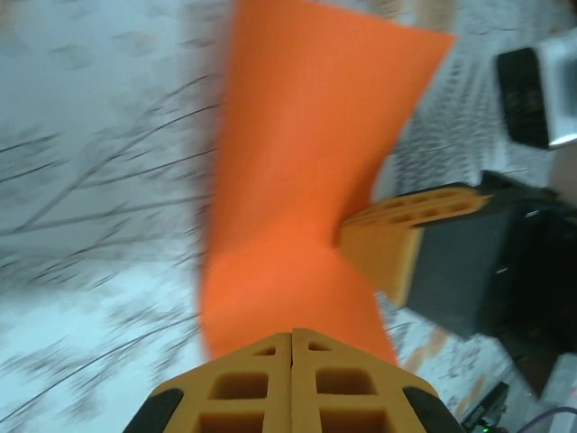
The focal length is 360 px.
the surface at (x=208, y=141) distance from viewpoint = 11.5 cm.
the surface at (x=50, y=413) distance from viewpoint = 10.6 cm.
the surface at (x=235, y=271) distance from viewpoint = 13.6 cm.
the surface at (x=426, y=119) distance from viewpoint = 19.4 cm.
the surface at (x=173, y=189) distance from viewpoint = 11.2 cm.
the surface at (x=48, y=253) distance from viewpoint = 9.4 cm.
